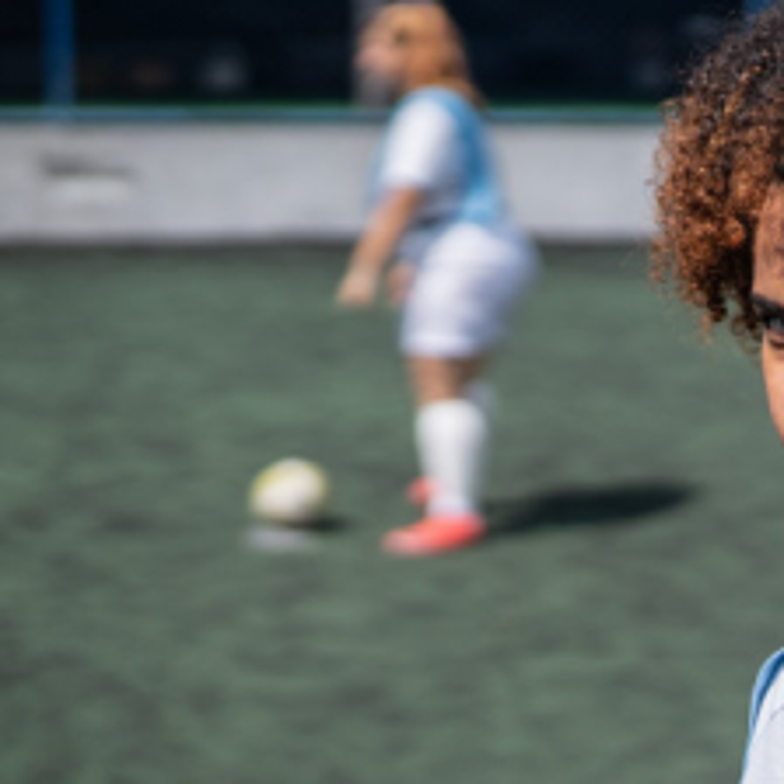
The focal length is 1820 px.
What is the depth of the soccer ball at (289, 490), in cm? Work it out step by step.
Endpoints: (249, 490), (329, 490)
Actual size ≈ 29.1 cm
Size in the image = 329 - 249 = 80 px
Depth = focal length · actual size / size in the image = 1820 · 29.1 / 80 = 662.0 cm
